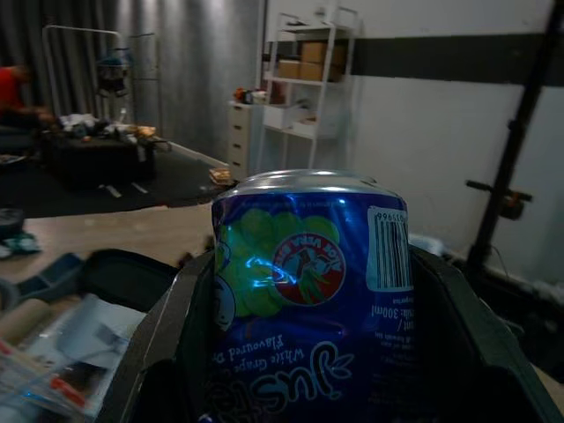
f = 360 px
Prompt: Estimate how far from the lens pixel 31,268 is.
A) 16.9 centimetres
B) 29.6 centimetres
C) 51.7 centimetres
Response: C

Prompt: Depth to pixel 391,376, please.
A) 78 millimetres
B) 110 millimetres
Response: A

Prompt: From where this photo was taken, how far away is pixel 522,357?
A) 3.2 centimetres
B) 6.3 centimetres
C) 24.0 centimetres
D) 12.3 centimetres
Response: B

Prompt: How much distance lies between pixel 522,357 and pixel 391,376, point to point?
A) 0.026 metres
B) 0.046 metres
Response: A

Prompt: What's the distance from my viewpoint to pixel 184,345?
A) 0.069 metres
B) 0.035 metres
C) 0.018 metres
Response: A

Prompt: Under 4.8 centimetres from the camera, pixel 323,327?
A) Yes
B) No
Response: B

